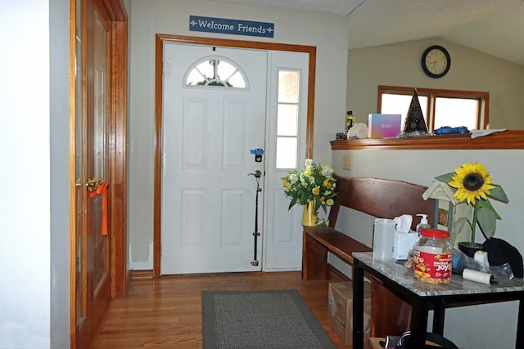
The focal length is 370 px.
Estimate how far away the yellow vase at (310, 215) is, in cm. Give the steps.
Opposite edges: (311, 201), (308, 226)
True size ~ 22.7 cm
Apparent size = sqrt((311 - 308)**2 + (226 - 201)**2) = 25 px
Depth = focal length * true size / apparent size = 370 * 22.7 / 25 = 336.0 cm
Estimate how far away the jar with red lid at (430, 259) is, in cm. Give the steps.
Opposite edges: (432, 228), (432, 284)
True size ~ 21.9 cm
Apparent size = 284 - 228 = 56 px
Depth = focal length * true size / apparent size = 370 * 21.9 / 56 = 144.7 cm
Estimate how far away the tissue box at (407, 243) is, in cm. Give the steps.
Opposite edges: (405, 232), (405, 260)
True size ~ 12.7 cm
Apparent size = 260 - 232 = 28 px
Depth = focal length * true size / apparent size = 370 * 12.7 / 28 = 167.8 cm
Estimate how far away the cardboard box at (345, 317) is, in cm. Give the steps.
Opposite edges: (349, 281), (349, 345)
True size ~ 39.9 cm
Apparent size = 345 - 281 = 64 px
Depth = focal length * true size / apparent size = 370 * 39.9 / 64 = 230.7 cm
